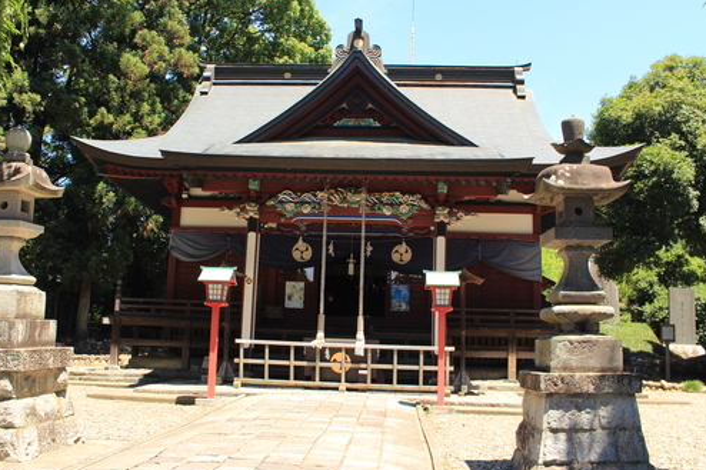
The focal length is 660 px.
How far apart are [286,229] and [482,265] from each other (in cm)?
458

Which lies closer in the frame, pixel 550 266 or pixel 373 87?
pixel 373 87

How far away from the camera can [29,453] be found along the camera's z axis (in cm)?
601

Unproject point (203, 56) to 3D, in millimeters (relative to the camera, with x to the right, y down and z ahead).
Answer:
(-5521, -6604, 24185)

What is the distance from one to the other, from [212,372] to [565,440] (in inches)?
244

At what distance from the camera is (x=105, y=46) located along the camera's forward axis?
20.7 meters

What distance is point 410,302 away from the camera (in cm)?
1554

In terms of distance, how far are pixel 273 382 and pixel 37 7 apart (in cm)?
1529

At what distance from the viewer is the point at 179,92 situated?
21.1m

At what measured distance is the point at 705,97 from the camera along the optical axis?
19.9 meters

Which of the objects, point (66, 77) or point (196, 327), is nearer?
point (196, 327)

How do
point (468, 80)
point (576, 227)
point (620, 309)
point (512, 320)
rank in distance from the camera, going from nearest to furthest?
point (576, 227)
point (512, 320)
point (468, 80)
point (620, 309)

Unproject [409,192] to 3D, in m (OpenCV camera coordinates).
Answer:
(1.09, -0.83, 12.85)

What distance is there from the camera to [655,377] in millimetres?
17722

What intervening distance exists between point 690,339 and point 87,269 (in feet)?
56.3

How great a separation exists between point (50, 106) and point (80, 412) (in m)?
13.1

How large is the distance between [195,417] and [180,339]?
5622mm

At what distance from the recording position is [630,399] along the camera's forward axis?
5620mm

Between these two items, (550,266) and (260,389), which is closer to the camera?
(260,389)

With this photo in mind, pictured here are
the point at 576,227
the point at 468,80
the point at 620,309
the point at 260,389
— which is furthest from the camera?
the point at 620,309

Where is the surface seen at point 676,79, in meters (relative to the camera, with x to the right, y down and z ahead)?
(10.26, -4.95, 21.36)

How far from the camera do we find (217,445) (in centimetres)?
639

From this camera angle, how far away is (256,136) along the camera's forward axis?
13228 mm
